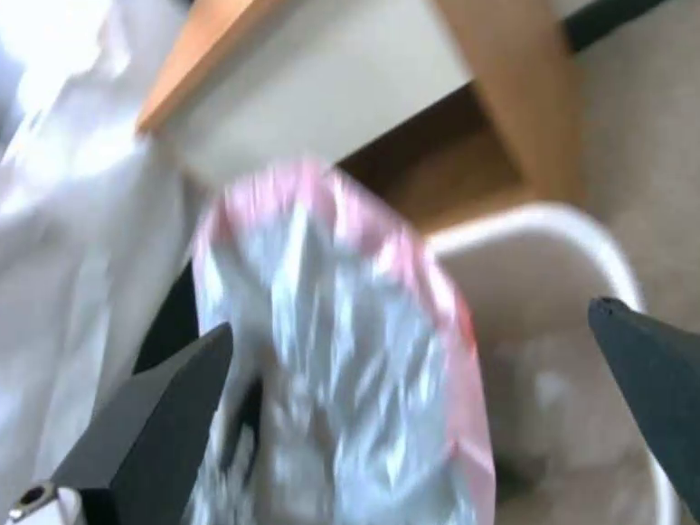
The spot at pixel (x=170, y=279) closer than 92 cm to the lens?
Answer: yep
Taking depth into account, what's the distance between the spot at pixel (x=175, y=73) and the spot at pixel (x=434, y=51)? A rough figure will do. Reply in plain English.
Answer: From the spot at pixel (x=175, y=73) to the spot at pixel (x=434, y=51) it is 28 cm.
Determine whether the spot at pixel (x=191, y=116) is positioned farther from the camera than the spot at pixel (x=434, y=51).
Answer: yep
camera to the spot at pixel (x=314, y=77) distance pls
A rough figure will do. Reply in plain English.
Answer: The camera is separated from the spot at pixel (x=314, y=77) by 44 cm.
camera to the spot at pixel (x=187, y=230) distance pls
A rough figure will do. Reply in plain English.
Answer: From the lens, the spot at pixel (x=187, y=230) is about 64 cm away.
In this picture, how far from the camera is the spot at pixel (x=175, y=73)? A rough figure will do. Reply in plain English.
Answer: The depth of the spot at pixel (x=175, y=73) is 49 cm.
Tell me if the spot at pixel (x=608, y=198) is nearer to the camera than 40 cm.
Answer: nope
